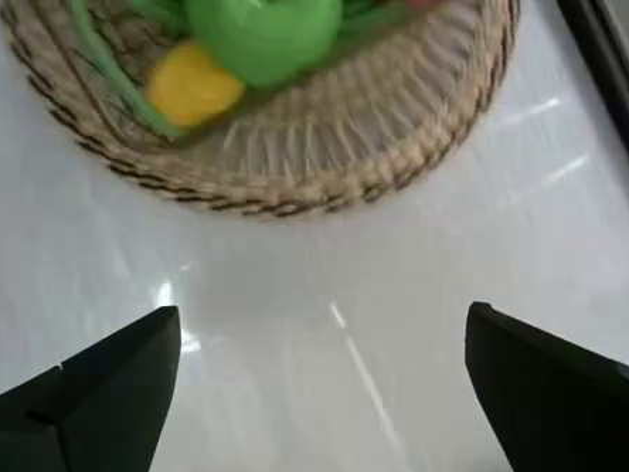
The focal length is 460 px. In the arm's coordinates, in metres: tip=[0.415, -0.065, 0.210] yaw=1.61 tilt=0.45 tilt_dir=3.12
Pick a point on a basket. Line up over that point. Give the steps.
Basket: at (306, 158)
Where the gripper would land: (297, 305)
Error right in the picture ~ 0.007 m
Error up in the picture ~ 0.102 m
Picture right, in the arm's axes = (cos(yaw), sin(yaw)) = (cos(1.61), sin(1.61)) = (-0.039, 0.999)
Picture up, in the arm's axes = (-sin(yaw), cos(yaw)) = (-0.999, -0.039)
Move = error right * picture right + error up * picture up = 0.007 * (-0.039, 0.999) + 0.102 * (-0.999, -0.039) = (-0.102, 0.003) m
Goal = tip + move = (0.415, -0.065) + (-0.102, 0.003) = (0.313, -0.062) m
Distance to move = sqrt((-0.102)**2 + 0.003**2) = 0.102 m
Already lined up (within 0.02 m)? 0.102 >= 0.02, so no
